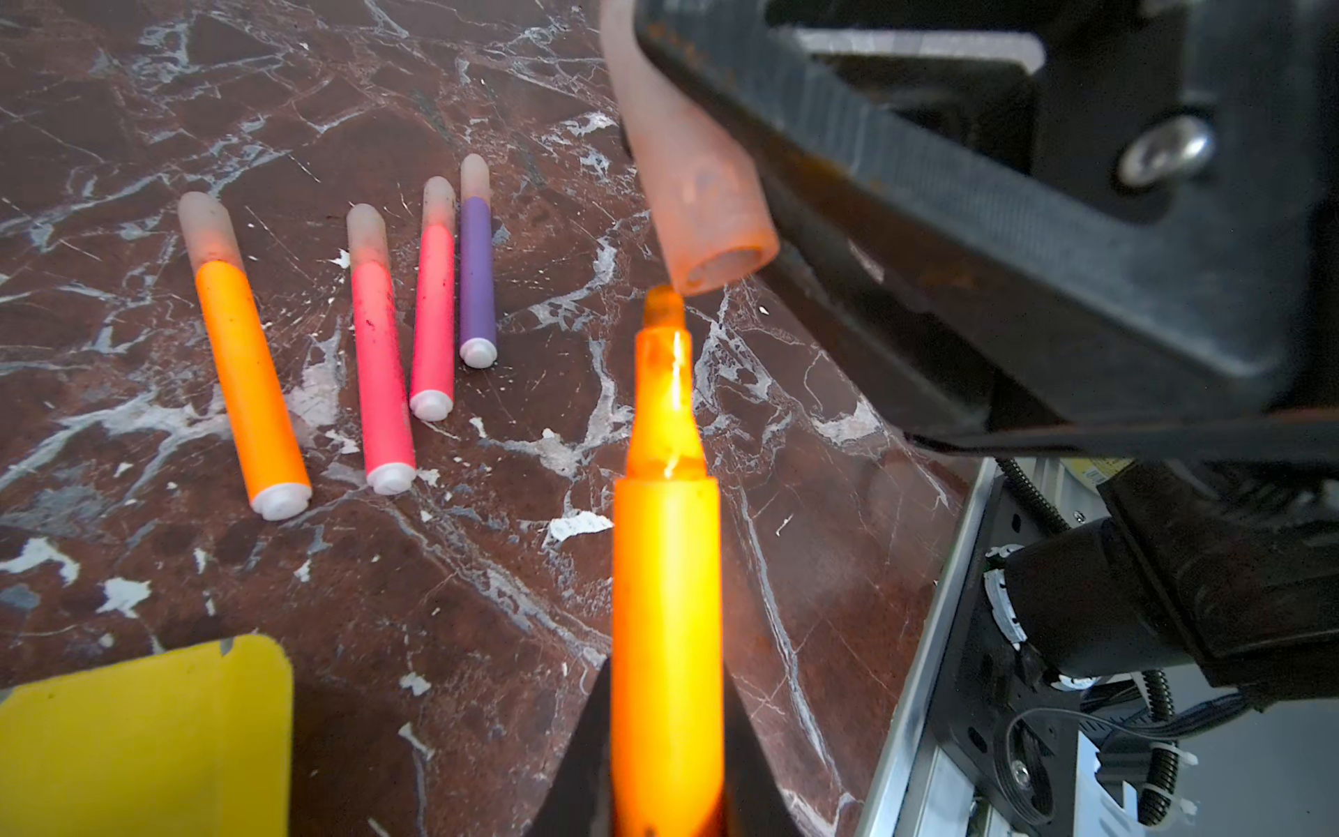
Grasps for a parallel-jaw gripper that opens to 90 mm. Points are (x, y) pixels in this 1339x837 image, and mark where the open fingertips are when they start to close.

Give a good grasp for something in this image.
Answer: [[174, 361], [304, 341]]

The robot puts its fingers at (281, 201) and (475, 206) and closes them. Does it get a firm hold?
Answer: No

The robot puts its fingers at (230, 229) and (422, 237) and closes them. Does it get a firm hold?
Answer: No

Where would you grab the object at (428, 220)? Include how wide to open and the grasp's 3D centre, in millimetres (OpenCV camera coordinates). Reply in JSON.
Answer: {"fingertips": [[319, 280], [515, 306]], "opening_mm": 81, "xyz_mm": [-113, -54, 220]}

